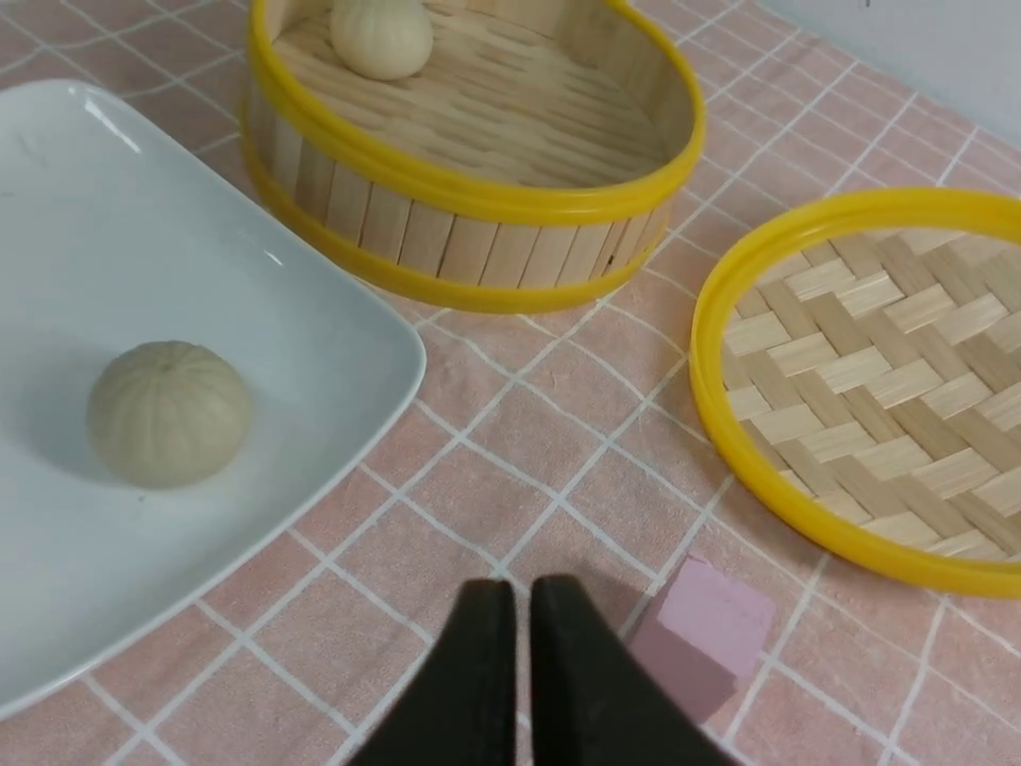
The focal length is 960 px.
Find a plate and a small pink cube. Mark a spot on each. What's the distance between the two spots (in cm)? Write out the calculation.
Plate: at (13, 240), depth ≈ 39.6 cm
Small pink cube: at (698, 639), depth ≈ 31.1 cm
Difference across the image ≈ 29.7 cm
Depth difference = 39.6 − 31.1 = 8.5 cm
Distance = √(difference across the image² + depth difference²) = √(29.7² + 8.5²) = 30.9 cm
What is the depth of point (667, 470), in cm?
40.0
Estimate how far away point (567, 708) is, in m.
0.086
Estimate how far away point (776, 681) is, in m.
0.347
